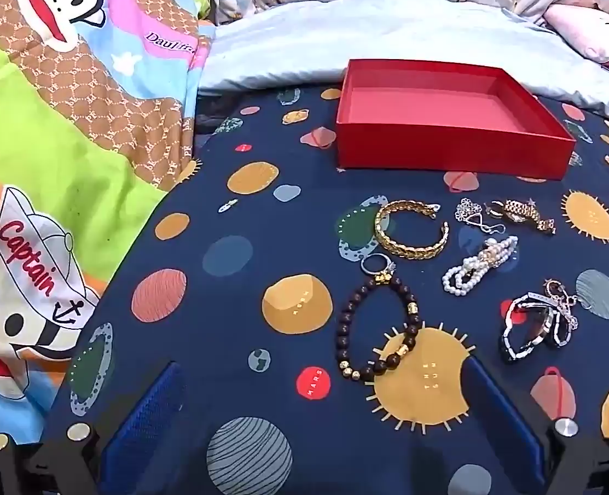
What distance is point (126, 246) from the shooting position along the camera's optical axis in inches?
13.68

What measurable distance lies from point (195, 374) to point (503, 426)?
0.564ft

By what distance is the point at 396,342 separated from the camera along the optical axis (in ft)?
0.62

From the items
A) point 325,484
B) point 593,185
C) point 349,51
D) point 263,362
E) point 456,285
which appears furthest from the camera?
point 349,51

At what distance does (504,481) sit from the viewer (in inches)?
4.70

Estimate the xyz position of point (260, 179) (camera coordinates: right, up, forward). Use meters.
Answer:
(-0.044, 0.067, 0.327)

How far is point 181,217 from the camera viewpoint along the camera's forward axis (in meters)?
0.30

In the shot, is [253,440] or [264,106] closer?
[253,440]

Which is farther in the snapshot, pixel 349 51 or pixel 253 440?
pixel 349 51

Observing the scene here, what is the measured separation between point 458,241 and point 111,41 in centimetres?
61.9

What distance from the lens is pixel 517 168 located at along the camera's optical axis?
27.7cm

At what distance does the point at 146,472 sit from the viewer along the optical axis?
14.5cm

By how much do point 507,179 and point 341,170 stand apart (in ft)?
0.55

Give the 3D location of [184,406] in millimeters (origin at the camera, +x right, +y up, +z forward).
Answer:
(-72, -93, 175)

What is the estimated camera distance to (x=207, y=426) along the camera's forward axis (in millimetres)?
166

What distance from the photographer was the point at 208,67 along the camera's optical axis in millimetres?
544

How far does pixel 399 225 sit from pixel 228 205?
152mm

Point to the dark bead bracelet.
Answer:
(378, 328)
